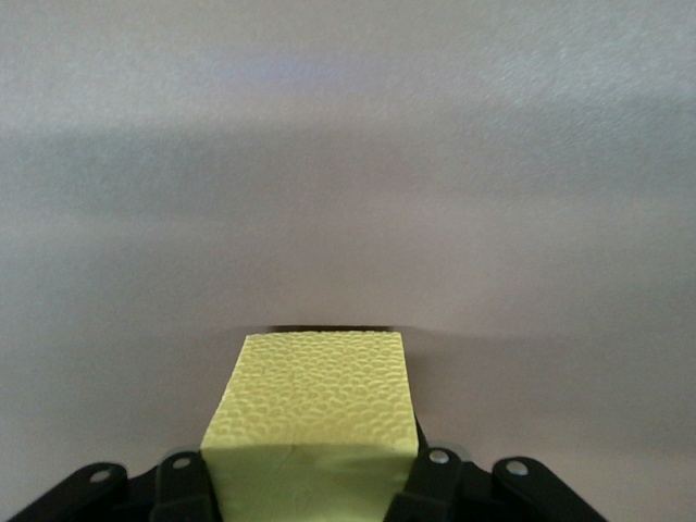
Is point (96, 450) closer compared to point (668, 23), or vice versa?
point (668, 23)

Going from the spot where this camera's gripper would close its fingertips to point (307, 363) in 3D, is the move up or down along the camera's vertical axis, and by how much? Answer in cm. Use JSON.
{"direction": "up", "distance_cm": 2.5}

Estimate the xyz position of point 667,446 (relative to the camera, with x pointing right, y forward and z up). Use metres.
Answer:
(0.134, 0.177, -0.078)

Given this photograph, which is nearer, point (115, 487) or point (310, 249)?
point (115, 487)

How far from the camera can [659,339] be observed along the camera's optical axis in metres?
0.16

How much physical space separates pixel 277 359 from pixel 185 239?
59mm

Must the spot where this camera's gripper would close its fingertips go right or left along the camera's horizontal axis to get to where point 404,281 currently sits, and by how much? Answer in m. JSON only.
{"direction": "right", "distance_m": 0.031}

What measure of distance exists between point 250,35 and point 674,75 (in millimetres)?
137

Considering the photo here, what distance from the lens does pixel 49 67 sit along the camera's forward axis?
0.14m

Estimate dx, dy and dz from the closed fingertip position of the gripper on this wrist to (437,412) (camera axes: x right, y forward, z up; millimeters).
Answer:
(48, 15, -4)

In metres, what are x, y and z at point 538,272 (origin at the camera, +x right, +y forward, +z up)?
(0.070, 0.156, -0.004)

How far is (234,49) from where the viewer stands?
0.14m

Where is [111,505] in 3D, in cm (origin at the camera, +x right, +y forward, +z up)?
(-5.8, 10.1, -5.9)

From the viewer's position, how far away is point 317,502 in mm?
113

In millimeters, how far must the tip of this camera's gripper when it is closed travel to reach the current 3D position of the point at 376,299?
50

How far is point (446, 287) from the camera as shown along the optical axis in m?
0.16

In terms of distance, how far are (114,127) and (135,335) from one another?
0.08m

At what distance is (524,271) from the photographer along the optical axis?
0.16 m

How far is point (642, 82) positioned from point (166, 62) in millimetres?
157

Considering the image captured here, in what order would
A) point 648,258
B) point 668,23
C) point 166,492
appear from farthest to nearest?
point 648,258
point 668,23
point 166,492

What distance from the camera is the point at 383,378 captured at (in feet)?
0.44

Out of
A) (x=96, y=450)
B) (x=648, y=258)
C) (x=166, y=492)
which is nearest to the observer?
(x=166, y=492)

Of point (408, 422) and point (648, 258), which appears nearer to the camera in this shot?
point (408, 422)

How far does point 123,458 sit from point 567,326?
0.682 ft

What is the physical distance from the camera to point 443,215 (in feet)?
0.50

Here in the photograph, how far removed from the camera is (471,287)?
0.16 metres
